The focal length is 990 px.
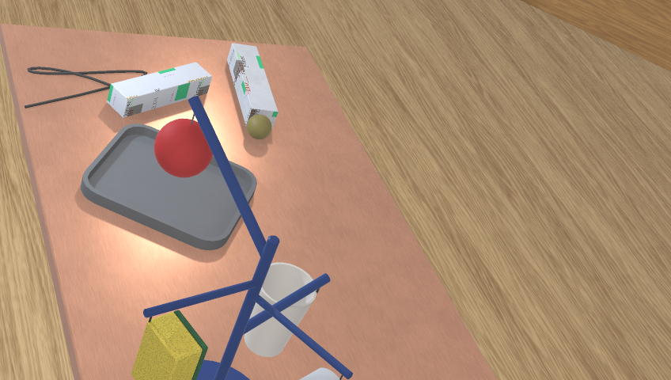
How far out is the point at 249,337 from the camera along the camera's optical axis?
1.22 metres

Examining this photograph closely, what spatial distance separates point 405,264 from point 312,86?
467 mm

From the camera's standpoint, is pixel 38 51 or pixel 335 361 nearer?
pixel 335 361

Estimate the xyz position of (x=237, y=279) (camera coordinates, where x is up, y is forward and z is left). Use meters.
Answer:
(-0.128, 1.408, 0.140)

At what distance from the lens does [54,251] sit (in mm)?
1336

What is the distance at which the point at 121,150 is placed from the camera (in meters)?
1.54

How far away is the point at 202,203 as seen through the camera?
1504mm

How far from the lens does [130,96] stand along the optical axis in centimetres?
159.3

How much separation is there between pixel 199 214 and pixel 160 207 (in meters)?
0.06

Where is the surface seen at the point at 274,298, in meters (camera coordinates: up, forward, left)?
(-0.136, 1.240, 0.076)

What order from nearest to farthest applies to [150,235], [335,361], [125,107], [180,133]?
[335,361] < [180,133] < [150,235] < [125,107]

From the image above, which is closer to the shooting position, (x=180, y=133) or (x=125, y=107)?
(x=180, y=133)

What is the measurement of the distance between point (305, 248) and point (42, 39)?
0.61 meters

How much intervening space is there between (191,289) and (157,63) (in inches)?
21.58

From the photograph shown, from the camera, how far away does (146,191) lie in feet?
4.87

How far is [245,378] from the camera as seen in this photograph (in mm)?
1257

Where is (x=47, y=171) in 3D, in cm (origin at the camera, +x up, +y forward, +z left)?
(2.7, 145.2, 42.5)

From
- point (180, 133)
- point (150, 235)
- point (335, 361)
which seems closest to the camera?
point (335, 361)

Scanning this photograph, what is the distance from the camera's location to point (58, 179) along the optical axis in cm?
144.7

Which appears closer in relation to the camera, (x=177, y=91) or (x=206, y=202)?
(x=206, y=202)

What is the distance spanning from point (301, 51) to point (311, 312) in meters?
0.71

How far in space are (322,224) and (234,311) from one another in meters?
0.26

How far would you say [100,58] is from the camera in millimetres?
1715
